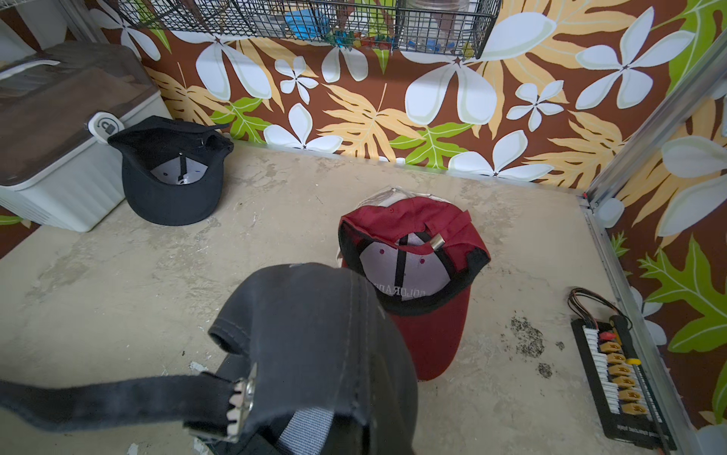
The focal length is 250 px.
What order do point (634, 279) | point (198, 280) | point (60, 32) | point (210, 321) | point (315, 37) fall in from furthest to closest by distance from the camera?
point (60, 32) → point (634, 279) → point (198, 280) → point (210, 321) → point (315, 37)

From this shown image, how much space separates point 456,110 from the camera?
21.54 inches

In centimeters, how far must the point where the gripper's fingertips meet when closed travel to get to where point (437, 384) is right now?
32.1

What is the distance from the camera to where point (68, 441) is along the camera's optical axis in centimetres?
32.2

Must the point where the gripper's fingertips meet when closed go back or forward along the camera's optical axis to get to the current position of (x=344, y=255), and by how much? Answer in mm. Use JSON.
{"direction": "forward", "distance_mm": 252}

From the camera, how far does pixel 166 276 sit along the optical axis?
45.6cm

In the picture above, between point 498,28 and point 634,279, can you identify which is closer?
point 498,28

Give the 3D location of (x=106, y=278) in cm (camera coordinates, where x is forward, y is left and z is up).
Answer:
(45.5, 45.7, -8.6)

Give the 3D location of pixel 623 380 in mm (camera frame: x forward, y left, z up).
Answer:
(338, -348, -190)

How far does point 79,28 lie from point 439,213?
859 millimetres

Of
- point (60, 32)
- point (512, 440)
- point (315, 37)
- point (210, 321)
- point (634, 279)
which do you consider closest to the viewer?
point (512, 440)

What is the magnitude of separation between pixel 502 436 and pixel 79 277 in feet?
2.353

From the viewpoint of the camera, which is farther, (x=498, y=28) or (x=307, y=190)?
(x=307, y=190)

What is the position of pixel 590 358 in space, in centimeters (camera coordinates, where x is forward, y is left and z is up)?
(36.1, -32.5, -17.5)

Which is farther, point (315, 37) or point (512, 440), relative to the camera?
point (315, 37)

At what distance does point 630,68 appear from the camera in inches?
16.99

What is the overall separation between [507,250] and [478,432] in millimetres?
291

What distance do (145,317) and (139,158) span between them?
0.297m

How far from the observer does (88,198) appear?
1.627ft

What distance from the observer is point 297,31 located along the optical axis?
0.377 m

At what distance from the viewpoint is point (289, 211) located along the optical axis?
0.548 m

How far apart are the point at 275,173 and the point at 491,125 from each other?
50.3 centimetres

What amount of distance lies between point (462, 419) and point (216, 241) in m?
0.496

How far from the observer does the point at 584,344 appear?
374 mm

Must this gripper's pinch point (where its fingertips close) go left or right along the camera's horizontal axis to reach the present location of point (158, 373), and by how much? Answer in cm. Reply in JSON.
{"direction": "left", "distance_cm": 29.5}

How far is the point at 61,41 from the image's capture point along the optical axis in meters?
0.549

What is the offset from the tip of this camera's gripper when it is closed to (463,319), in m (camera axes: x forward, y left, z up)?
(0.225, -0.127, -0.058)
